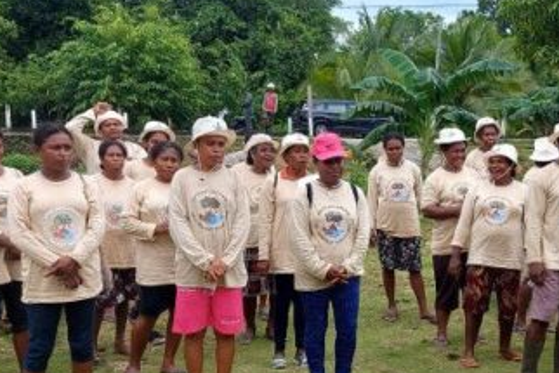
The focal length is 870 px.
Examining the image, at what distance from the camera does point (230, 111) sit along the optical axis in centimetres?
2692

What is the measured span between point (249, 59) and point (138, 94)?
8630 millimetres

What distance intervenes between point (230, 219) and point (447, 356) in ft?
8.46

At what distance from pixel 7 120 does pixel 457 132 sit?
19.4m

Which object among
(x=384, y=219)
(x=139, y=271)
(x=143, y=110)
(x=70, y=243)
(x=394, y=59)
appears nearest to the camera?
(x=70, y=243)

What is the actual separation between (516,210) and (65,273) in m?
3.40

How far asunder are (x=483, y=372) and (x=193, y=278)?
99.8 inches

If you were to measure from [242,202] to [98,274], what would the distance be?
96cm

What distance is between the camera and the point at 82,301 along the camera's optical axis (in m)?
5.10

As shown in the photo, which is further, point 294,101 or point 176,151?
point 294,101

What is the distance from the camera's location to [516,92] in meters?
25.1

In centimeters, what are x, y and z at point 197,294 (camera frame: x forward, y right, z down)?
(531, -50, 65)

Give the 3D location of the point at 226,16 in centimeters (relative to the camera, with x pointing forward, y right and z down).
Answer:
(3100, -180, -592)

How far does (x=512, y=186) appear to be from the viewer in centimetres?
664

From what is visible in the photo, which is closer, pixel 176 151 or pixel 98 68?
pixel 176 151

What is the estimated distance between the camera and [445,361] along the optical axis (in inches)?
268

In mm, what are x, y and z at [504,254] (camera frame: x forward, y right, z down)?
(6527, 1729, 519)

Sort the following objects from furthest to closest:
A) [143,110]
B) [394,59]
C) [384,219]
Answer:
[143,110], [394,59], [384,219]

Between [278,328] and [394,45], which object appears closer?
[278,328]

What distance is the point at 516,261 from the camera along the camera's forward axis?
654 cm

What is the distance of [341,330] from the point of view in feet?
18.3

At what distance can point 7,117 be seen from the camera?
2461 cm

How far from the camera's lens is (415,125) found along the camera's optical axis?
15630mm
